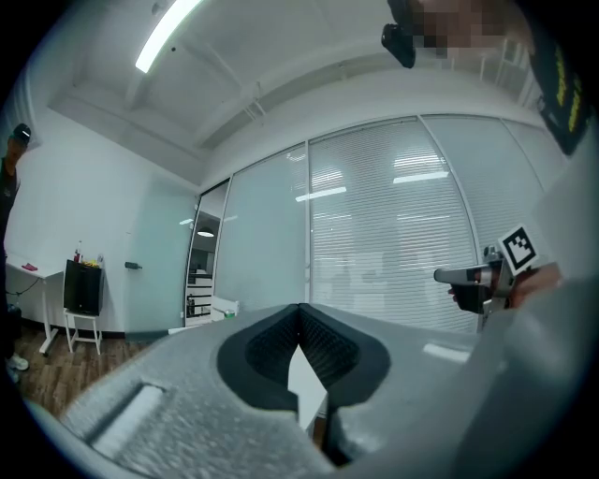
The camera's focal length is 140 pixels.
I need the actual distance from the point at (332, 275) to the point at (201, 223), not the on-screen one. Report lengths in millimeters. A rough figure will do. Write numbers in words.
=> two thousand four hundred nineteen millimetres
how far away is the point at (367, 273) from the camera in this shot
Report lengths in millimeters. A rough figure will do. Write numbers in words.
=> eight hundred three millimetres
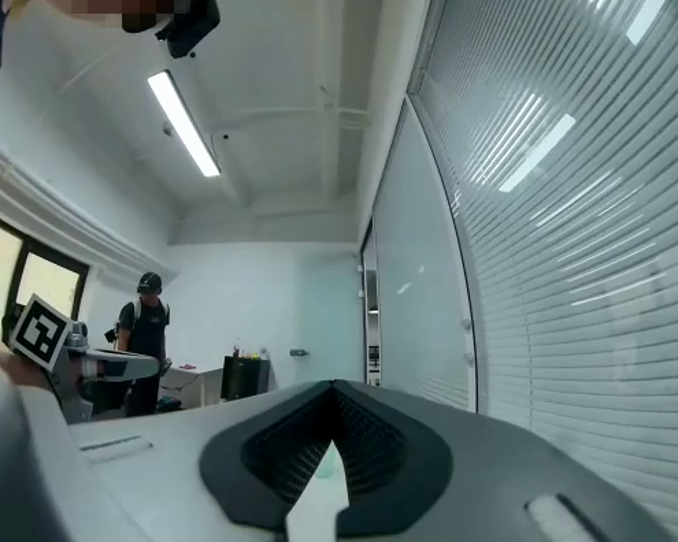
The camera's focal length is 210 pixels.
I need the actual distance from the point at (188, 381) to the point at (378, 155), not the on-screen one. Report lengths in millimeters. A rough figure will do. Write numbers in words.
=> three thousand four hundred seven millimetres
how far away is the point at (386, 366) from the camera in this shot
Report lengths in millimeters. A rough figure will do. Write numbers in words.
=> one thousand three hundred fifty-four millimetres
